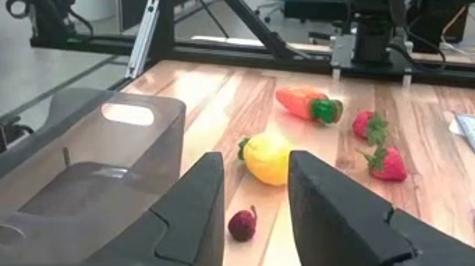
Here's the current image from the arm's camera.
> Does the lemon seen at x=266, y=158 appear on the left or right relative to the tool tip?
right
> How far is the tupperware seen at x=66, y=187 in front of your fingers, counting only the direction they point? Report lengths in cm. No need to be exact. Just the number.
28
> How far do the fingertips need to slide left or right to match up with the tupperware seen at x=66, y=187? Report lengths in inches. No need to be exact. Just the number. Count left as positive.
+6
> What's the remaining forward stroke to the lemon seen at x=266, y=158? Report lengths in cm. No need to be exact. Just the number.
27
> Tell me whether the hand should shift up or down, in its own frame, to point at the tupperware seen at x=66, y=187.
down
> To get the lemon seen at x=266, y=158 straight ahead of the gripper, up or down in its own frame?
down
